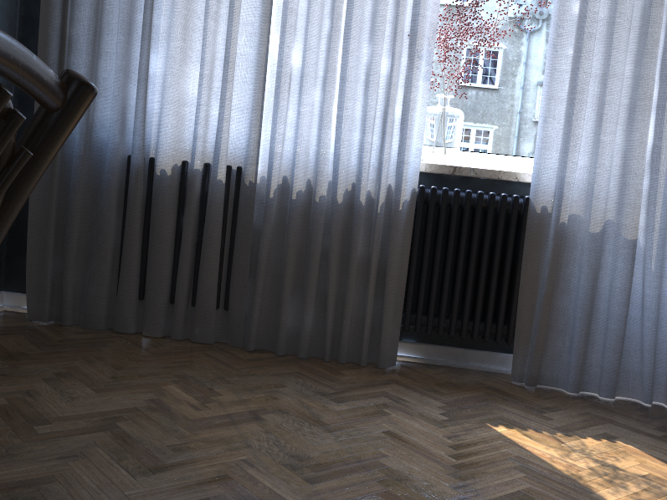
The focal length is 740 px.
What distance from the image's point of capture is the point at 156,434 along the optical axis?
202cm

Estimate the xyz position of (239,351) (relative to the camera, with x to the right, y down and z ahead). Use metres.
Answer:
(-0.38, 0.41, 3.01)

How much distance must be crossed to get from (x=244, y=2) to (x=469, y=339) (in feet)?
5.46

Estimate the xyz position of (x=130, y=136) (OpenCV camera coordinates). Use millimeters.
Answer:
(-841, -469, 3055)

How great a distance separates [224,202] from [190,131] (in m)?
0.33

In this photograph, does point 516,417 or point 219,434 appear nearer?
point 219,434

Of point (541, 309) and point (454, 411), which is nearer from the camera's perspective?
point (454, 411)

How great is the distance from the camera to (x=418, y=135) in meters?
2.91

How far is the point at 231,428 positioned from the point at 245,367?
656 millimetres

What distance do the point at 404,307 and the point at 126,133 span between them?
1.37m

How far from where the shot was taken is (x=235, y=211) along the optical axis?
9.92 ft

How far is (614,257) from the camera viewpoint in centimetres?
285

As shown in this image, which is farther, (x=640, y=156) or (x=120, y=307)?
(x=120, y=307)

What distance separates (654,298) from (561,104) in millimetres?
813

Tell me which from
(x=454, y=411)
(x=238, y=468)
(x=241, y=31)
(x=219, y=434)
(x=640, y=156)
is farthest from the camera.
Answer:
(x=241, y=31)

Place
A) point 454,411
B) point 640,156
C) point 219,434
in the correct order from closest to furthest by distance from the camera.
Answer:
1. point 219,434
2. point 454,411
3. point 640,156

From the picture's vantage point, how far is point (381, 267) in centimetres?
299

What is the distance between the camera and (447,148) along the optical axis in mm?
3045

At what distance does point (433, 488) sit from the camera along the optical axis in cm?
186

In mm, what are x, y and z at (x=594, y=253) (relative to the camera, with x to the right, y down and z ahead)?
(995, 14, 2836)

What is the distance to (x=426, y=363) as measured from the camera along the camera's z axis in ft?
10.3

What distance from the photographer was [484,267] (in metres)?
2.95

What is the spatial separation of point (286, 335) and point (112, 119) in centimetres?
113
